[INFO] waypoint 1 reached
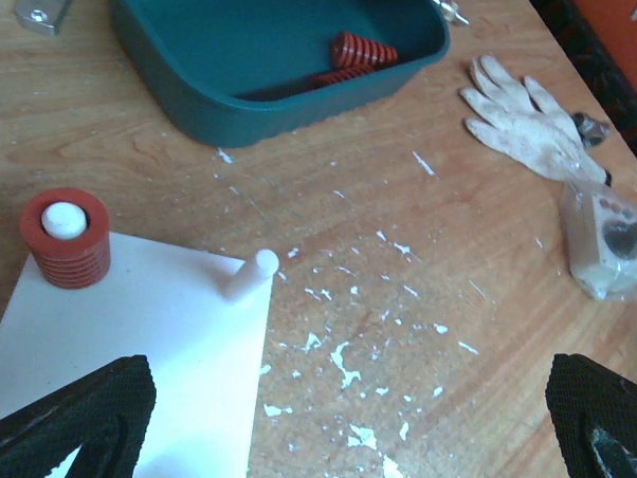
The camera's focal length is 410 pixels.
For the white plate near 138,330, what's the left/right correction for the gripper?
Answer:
Left 0.105 m
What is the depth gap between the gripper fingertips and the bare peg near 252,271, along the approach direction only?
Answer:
0.088 m
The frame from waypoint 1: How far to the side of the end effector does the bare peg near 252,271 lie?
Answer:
Left 0.044 m
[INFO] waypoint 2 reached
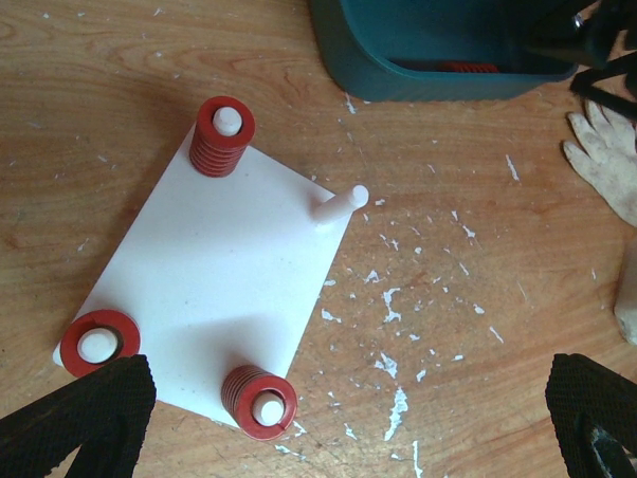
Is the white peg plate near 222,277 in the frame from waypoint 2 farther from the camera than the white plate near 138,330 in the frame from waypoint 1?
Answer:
Yes
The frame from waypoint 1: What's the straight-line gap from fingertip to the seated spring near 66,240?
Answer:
0.129 m
